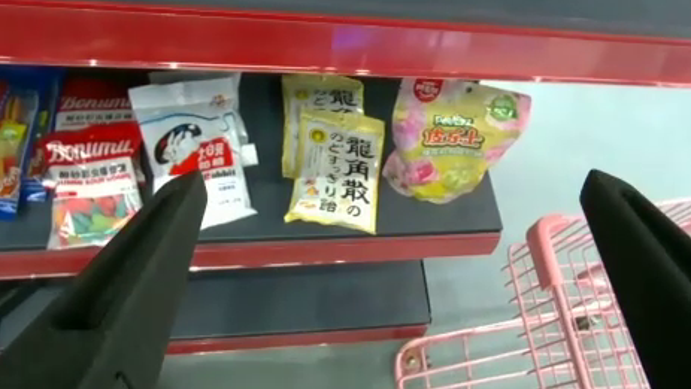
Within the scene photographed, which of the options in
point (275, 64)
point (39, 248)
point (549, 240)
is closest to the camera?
point (275, 64)

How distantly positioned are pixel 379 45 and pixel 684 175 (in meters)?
1.724

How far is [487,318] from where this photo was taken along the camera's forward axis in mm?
1235

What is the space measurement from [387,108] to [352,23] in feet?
1.644

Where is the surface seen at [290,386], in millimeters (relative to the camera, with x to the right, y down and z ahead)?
(-119, 433, 1080)

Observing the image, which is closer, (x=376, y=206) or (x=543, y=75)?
(x=543, y=75)

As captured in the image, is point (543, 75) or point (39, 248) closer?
point (543, 75)

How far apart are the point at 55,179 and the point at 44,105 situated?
5.24 inches

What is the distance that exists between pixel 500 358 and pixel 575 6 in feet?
3.259

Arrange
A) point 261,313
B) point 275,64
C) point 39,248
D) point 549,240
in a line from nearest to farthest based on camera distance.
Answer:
point 275,64 < point 549,240 < point 39,248 < point 261,313

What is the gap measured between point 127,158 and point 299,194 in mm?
235

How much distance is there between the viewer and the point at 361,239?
27.99 inches

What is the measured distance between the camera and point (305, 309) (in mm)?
1043

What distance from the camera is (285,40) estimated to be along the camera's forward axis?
1.082 feet

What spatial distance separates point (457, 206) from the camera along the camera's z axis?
0.762 m

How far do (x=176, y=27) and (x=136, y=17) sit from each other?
24 millimetres

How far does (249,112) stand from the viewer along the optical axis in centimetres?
77.9

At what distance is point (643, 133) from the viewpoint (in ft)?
5.510

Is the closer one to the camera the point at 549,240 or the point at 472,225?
the point at 549,240

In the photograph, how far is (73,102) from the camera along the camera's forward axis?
72.7 centimetres

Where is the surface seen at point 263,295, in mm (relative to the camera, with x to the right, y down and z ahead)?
(-171, 220, 1040)

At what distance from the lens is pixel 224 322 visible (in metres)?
1.006

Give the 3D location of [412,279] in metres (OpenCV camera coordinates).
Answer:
(0.159, 0.199, 1.116)
